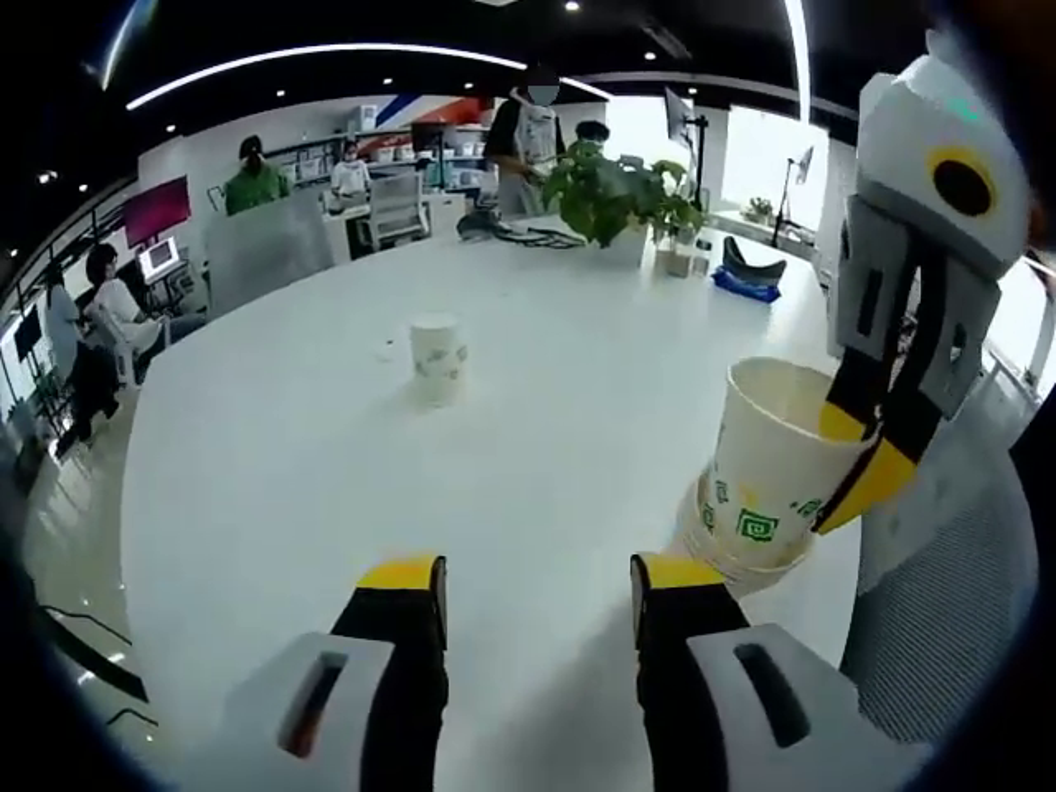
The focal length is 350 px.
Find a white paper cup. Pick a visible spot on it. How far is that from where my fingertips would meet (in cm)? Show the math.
Where the fingertips would meet: at (529, 527), depth ≈ 12.4 cm
White paper cup: at (438, 347), depth ≈ 32.4 cm
Ahead = object depth − fingertip depth = 32.4 − 12.4 = 20.0 cm
Right of the fingertips ≈ -9.2 cm
Down from the fingertips ≈ -9.5 cm
Distance = √(ahead² + right² + down²) = √(20.0² + (-9.2)² + (-9.5)²) = 24.0 cm
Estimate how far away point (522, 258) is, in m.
0.811
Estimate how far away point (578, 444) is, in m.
0.315
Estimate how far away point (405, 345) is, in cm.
45.8
